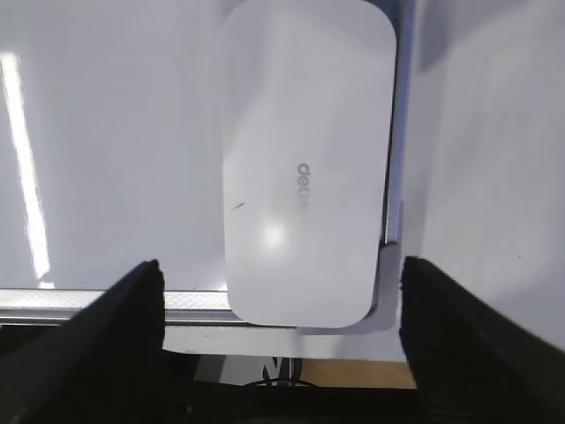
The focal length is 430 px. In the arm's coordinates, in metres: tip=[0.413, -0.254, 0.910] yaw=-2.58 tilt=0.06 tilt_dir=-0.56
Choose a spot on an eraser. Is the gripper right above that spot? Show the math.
Eraser: pixel (305, 169)
Going straight down, the gripper lands at: (281, 217)
Gap right in the picture ≈ 0.009 m
Gap up in the picture ≈ 0.019 m
Picture right, in the arm's axes = (cos(yaw), sin(yaw)) = (cos(-2.58), sin(-2.58)) = (-0.846, -0.533)
Picture up, in the arm's axes = (-sin(yaw), cos(yaw)) = (0.533, -0.846)
Move = gap right * picture right + gap up * picture up = 0.009 * (-0.846, -0.533) + 0.019 * (0.533, -0.846) = (0.003, -0.021) m
Goal = tip + move = (0.413, -0.254) + (0.003, -0.021) = (0.416, -0.275) m
Distance to move = sqrt(0.003^2 + (-0.021)^2) = 0.021 m
Lined up (within 0.02 m)? 0.021 >= 0.02, so no
